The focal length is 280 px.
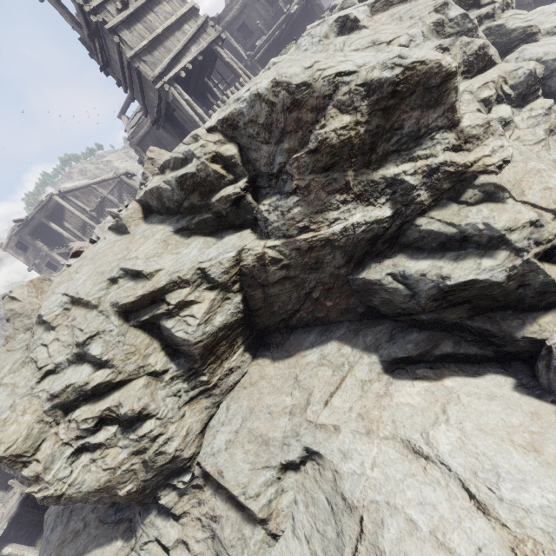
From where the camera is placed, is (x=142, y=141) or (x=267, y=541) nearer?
(x=267, y=541)

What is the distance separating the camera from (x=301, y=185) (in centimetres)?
444

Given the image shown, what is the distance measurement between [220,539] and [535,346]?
231 inches

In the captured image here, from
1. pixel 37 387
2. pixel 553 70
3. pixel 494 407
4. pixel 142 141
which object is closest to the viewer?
pixel 494 407

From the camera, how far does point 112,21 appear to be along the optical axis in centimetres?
1012

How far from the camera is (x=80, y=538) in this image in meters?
5.90

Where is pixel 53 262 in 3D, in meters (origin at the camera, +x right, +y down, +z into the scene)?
(-21.39, -1.45, 26.48)

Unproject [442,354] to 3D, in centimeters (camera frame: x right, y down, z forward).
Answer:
(280, 131, 473)

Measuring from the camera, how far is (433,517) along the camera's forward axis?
3.16 meters

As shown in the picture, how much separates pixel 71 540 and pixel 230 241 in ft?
23.8

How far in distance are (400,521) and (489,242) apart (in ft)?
12.2

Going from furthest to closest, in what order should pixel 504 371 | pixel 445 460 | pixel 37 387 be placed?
pixel 37 387, pixel 504 371, pixel 445 460

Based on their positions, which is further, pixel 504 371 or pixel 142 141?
pixel 142 141

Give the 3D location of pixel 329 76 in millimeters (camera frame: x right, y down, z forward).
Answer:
(724, -2828, 3893)

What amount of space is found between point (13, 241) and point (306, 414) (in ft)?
107

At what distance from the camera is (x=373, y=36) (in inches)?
208

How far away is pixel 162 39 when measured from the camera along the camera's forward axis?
10938 millimetres

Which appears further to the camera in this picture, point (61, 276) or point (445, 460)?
point (61, 276)

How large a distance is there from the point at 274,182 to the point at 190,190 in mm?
1591

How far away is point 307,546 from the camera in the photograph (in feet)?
13.2

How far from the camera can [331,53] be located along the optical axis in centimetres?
464

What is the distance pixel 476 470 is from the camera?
3.24 meters

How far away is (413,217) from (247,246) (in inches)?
110
